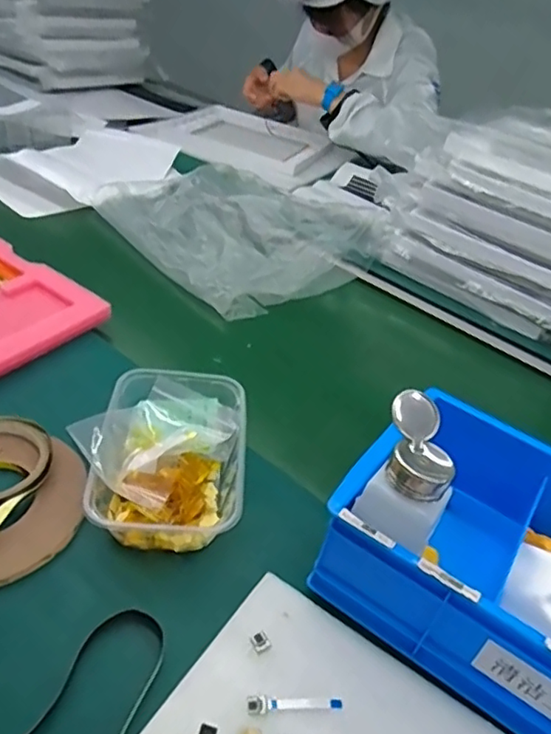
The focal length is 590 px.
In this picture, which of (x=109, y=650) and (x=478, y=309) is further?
(x=478, y=309)

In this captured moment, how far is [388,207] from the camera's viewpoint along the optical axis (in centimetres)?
85.2

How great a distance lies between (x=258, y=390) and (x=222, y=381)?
9.9 cm

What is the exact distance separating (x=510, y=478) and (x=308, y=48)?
1175 mm

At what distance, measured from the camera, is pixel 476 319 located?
32.10 inches

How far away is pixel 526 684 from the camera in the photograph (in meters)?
0.361

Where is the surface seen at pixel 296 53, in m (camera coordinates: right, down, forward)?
(0.049, -0.724, 1.364)

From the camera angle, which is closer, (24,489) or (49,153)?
(24,489)

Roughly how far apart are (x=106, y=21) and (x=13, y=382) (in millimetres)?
978

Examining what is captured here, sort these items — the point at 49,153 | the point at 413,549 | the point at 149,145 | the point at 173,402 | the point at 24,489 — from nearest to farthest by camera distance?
the point at 413,549 < the point at 24,489 < the point at 173,402 < the point at 49,153 < the point at 149,145

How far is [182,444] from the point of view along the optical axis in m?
0.471

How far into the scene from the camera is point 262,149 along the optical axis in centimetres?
127.4

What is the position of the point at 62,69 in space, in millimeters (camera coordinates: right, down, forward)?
(-442, -619, 1226)

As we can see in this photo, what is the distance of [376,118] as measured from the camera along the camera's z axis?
1.125 m

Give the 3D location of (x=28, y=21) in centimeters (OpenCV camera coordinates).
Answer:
(-48.2, -67.4, 115.2)

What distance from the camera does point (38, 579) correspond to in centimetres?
42.7

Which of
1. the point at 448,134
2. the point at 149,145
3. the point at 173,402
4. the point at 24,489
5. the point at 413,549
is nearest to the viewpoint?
the point at 413,549

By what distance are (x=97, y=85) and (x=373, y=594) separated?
4.109ft

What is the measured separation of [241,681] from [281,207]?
2.139 feet

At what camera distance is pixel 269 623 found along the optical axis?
40.7 cm

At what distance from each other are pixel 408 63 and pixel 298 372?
88.0cm

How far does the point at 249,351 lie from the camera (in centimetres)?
68.4

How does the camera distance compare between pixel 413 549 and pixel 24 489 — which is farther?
pixel 24 489
